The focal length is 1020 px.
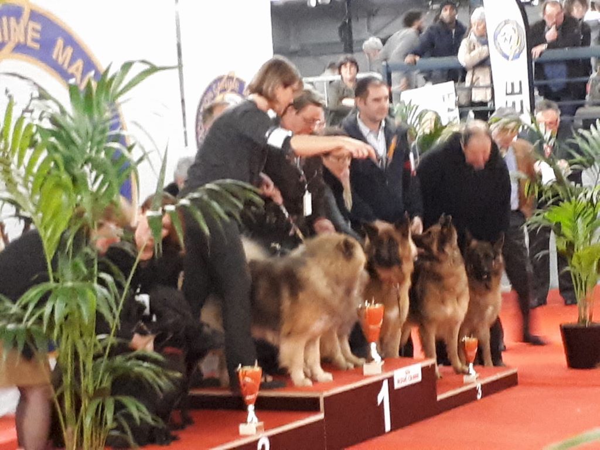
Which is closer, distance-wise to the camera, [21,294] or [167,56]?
[21,294]

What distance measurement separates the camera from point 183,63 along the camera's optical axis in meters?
6.23

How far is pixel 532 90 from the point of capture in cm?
999

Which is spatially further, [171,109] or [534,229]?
[534,229]

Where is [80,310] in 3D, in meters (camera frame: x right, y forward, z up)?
(-0.72, 3.36, -0.28)

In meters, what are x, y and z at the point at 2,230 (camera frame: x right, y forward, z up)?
(-1.44, 4.97, -0.03)

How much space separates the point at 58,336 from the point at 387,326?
97.7 inches

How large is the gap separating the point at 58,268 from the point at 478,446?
88.1 inches

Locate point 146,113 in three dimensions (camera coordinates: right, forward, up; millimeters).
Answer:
(-891, 5949, 645)

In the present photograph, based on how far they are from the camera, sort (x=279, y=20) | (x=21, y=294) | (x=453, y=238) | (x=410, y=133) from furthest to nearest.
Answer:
(x=279, y=20) > (x=410, y=133) > (x=453, y=238) > (x=21, y=294)

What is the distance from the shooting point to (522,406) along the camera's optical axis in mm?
5609

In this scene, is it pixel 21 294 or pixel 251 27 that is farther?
pixel 251 27

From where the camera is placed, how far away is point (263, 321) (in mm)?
4801

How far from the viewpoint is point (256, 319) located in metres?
4.80

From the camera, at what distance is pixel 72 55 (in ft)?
17.9

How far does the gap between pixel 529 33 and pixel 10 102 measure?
307 inches

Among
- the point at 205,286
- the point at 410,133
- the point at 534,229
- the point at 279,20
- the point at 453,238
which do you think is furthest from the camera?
the point at 279,20

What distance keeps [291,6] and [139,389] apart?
15.2m

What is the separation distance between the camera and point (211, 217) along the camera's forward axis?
4531 millimetres

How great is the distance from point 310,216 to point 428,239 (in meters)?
0.76

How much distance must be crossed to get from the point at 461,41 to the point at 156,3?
20.2ft

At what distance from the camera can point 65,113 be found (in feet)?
11.1

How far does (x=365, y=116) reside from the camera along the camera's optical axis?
19.2ft
